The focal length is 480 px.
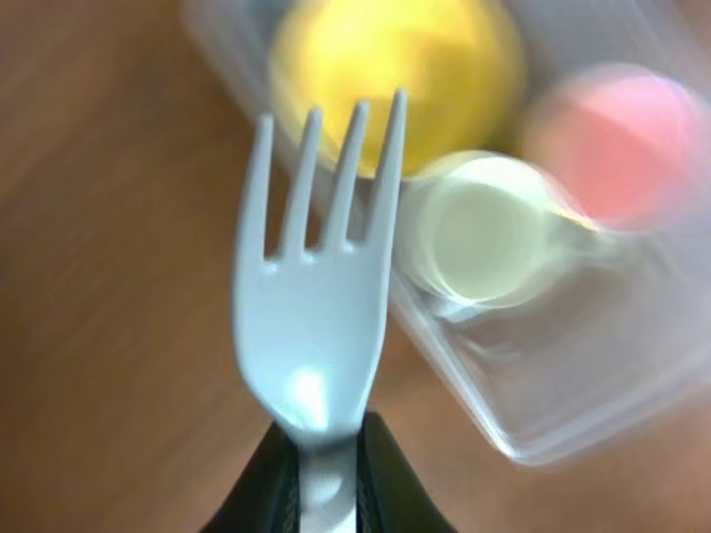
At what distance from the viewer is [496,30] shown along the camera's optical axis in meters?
0.28

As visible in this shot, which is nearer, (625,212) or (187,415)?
(625,212)

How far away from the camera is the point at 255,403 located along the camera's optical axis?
378mm

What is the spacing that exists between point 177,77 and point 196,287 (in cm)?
15.9

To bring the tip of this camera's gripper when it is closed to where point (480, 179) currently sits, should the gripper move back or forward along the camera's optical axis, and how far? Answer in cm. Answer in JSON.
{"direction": "forward", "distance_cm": 15.2}

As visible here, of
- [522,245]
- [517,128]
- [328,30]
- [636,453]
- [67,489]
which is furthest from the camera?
[67,489]

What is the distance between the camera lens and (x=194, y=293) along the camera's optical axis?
0.37m

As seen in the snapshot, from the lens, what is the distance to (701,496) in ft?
1.22

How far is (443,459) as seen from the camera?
1.235 ft

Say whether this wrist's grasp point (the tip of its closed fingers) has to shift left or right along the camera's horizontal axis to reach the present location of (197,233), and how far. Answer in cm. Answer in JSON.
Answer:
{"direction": "left", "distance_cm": 11.6}

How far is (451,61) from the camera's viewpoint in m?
0.29

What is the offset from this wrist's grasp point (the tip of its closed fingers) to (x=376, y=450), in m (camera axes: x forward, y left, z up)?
(-0.020, -0.009, 0.005)

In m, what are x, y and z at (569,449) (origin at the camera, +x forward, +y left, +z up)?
(0.371, -0.162, -0.139)

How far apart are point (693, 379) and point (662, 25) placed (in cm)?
25.1

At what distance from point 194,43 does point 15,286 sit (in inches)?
9.53

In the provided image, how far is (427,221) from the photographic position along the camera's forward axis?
0.25 m

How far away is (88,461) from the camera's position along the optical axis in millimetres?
390

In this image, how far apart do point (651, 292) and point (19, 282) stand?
0.49 meters

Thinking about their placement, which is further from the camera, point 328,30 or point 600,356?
point 600,356

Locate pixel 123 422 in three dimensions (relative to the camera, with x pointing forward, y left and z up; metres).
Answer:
(0.385, 0.191, -0.129)

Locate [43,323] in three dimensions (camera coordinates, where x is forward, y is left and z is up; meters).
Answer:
(0.378, 0.255, -0.047)

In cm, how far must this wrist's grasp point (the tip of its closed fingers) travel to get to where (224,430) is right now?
31.9

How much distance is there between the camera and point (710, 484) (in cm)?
37.0

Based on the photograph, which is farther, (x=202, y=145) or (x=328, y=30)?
(x=202, y=145)

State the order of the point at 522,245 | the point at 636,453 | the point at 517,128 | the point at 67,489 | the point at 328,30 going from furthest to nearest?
the point at 67,489 > the point at 636,453 > the point at 517,128 > the point at 328,30 > the point at 522,245

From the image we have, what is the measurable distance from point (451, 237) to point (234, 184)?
0.599ft

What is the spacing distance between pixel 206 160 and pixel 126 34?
11.1cm
